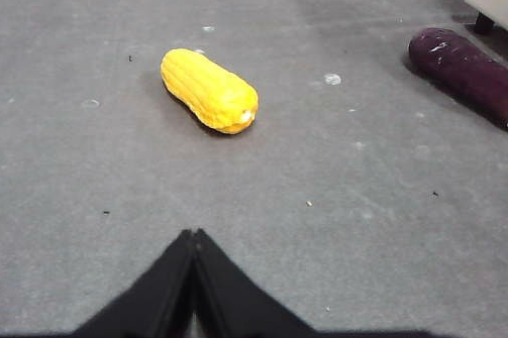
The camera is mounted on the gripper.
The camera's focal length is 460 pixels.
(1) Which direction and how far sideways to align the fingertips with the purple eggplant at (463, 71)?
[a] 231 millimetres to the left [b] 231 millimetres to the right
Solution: [b]
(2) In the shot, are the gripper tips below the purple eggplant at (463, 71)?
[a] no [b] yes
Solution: [b]
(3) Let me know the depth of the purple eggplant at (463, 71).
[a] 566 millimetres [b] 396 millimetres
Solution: [b]
